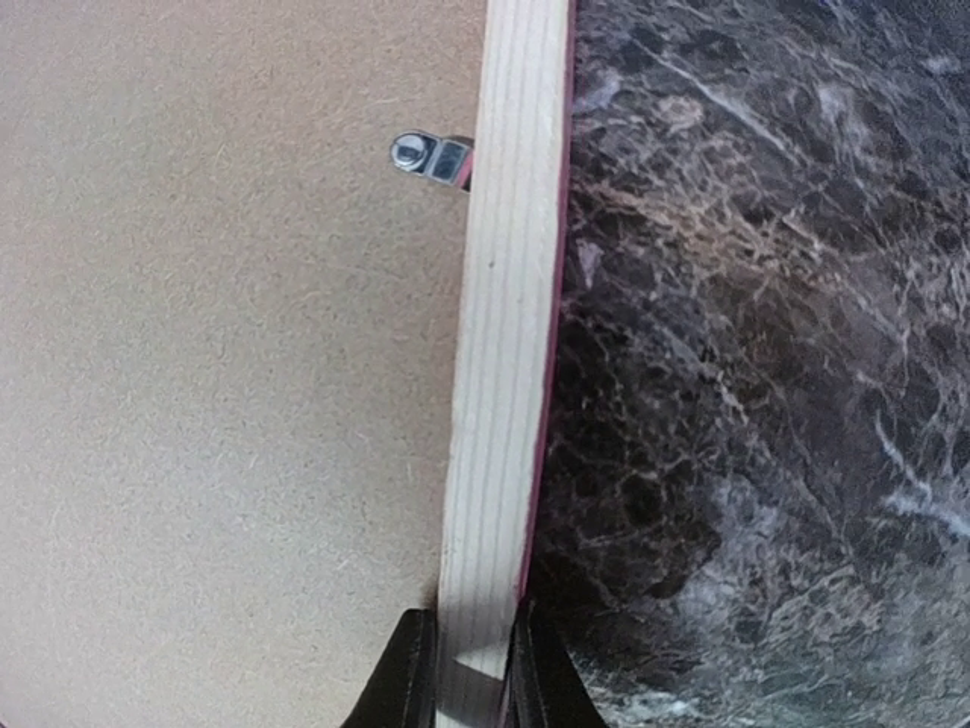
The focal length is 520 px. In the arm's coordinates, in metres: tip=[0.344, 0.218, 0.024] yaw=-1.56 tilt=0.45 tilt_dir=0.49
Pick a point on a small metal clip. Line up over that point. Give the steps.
Small metal clip: pixel (419, 152)
Spot straight below the gripper: (482, 607)
Error right in the image ≈ -0.011 m
Error up in the image ≈ 0.094 m
Image right, in the arm's axes = (cos(yaw), sin(yaw)) = (cos(-1.56), sin(-1.56)) = (0.011, -1.000)
Image up, in the arm's axes = (-sin(yaw), cos(yaw)) = (1.000, 0.011)
Move = error right * image right + error up * image up = -0.011 * (0.011, -1.000) + 0.094 * (1.000, 0.011) = (0.094, 0.012) m
Goal = tip + move = (0.344, 0.218) + (0.094, 0.012) = (0.438, 0.230) m
Distance to move = sqrt(0.094^2 + 0.012^2) = 0.095 m
Lined up before moving (within 0.02 m)? 0.095 >= 0.02, so no
